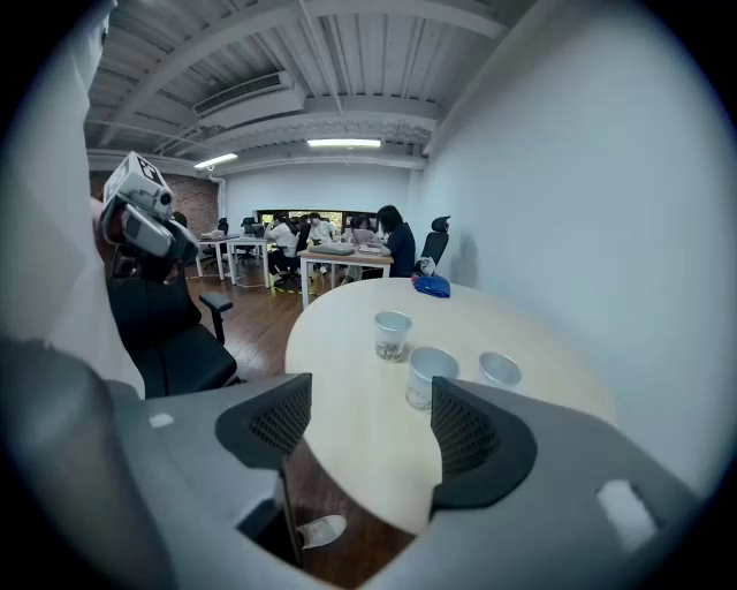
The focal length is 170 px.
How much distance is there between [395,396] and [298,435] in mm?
228

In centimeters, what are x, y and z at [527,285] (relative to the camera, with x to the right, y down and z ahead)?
(89.4, -4.3, 78.4)

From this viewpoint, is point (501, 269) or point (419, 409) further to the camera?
point (501, 269)

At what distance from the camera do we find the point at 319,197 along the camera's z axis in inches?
151.66

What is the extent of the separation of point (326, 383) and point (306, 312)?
0.266m

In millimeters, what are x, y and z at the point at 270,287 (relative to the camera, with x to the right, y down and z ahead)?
(-1653, -86, 2640)

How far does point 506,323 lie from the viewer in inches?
21.04

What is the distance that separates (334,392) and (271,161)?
4939mm

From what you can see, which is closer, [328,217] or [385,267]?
[385,267]

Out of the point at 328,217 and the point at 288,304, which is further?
the point at 328,217

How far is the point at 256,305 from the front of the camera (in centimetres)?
203.1

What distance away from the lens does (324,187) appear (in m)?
3.752

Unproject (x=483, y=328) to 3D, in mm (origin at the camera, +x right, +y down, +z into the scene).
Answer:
(359, 115, 490)

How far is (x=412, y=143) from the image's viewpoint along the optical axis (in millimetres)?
3088

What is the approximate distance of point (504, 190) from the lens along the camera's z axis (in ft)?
3.089

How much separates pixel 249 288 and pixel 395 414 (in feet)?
10.095

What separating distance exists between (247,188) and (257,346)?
478.0 cm

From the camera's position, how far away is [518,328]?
19.56 inches

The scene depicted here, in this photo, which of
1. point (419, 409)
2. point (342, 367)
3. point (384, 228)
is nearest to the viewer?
point (419, 409)

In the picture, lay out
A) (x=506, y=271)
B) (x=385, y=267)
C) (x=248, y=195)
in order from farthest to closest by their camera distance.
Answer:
(x=248, y=195), (x=385, y=267), (x=506, y=271)

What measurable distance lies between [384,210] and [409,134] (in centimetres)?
272.7

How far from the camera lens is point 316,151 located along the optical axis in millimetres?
3082

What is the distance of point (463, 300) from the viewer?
0.715 m
